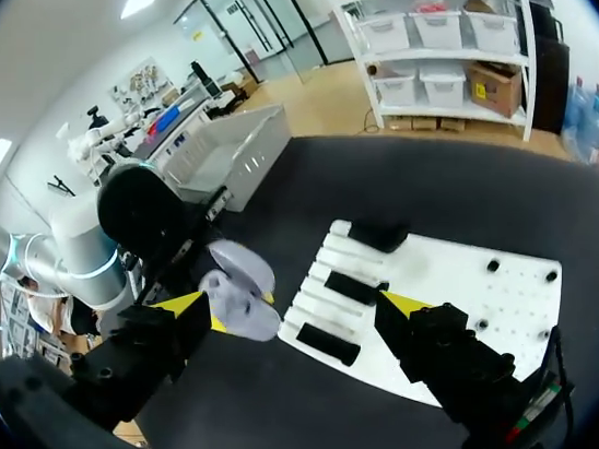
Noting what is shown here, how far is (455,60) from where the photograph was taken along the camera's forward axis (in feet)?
3.160

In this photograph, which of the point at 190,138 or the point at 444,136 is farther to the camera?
the point at 444,136

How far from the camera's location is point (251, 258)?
117mm

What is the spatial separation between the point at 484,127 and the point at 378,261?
1.668 m

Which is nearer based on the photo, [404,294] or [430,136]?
[404,294]

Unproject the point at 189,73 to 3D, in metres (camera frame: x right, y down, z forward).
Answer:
(-2.147, -2.903, 3.413)

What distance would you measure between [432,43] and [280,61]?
3.204 m

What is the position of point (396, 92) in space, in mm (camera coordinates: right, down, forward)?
(657, -889, 1280)

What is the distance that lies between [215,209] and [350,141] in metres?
0.285

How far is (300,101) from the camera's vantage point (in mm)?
2479

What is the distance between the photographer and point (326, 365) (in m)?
0.199

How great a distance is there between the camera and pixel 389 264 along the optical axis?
8.91 inches

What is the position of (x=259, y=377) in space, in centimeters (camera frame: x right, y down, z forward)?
(-4.5, 17.3, 21.7)

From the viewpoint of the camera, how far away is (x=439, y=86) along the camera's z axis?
3.426ft

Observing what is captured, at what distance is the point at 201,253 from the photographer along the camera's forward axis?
0.611 ft

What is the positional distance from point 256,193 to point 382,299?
348 millimetres

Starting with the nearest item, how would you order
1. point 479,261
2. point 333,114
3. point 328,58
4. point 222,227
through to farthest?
point 479,261 < point 222,227 < point 333,114 < point 328,58

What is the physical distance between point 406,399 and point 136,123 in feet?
6.241

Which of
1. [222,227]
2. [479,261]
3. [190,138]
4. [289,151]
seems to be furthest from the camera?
[190,138]

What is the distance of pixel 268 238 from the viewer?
0.336 metres

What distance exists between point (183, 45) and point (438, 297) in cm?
514.5

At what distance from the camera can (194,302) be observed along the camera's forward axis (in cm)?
9.1
